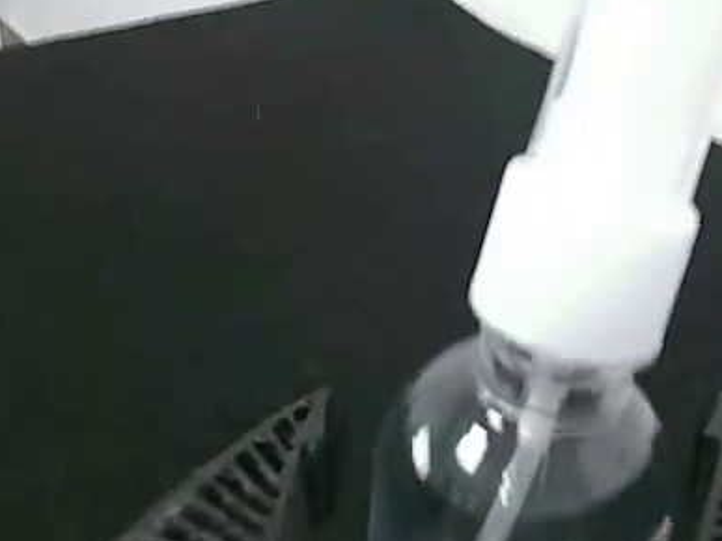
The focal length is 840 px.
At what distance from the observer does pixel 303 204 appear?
0.287 meters

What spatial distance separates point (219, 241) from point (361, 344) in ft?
0.206

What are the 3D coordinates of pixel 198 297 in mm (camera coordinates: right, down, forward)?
(-47, 8, 251)

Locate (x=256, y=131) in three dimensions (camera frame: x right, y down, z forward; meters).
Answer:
(-0.039, -0.052, 0.322)

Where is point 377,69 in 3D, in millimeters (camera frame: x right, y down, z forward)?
(7, -86, 366)

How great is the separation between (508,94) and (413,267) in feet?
0.426

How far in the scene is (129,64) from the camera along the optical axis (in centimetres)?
35.5

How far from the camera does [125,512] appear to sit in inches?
7.70

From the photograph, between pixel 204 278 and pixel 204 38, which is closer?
pixel 204 278

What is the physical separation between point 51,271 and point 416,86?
0.171 metres

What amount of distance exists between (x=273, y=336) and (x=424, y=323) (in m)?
0.044

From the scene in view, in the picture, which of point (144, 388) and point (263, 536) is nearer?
point (263, 536)

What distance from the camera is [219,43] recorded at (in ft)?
1.227

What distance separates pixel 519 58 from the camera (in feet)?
1.265

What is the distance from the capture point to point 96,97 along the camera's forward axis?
13.14 inches

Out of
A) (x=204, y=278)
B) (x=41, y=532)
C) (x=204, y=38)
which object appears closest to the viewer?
(x=41, y=532)

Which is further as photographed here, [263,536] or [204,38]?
[204,38]

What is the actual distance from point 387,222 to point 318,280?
0.038 m

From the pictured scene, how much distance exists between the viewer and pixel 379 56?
0.375 meters

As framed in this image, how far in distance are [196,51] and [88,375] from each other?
18.5 cm

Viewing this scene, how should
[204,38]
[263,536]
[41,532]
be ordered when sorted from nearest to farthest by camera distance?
[263,536] → [41,532] → [204,38]

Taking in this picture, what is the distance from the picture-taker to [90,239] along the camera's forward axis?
0.271m

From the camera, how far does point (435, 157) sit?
12.48 inches
